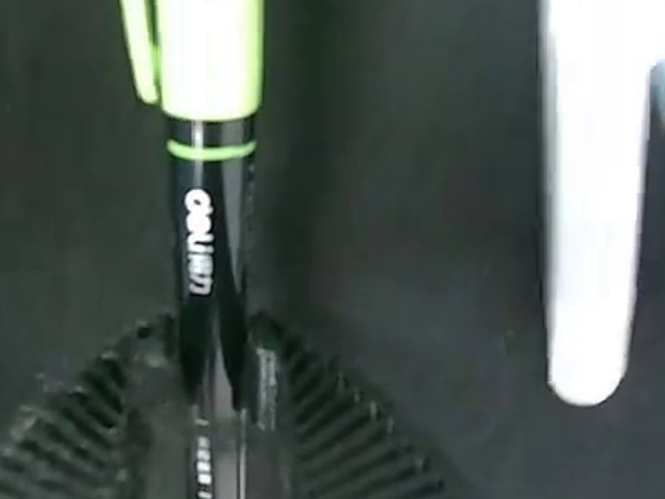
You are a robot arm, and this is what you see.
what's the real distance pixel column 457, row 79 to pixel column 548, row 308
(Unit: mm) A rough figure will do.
48
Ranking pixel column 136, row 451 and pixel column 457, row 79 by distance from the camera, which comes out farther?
pixel column 457, row 79
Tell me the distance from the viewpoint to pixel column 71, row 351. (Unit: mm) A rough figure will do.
150
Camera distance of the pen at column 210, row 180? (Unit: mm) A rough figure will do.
104
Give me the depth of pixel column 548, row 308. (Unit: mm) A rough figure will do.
148
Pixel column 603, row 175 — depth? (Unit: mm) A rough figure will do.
134
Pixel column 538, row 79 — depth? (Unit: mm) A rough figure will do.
128
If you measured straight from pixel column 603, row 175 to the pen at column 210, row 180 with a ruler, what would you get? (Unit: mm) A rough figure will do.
69
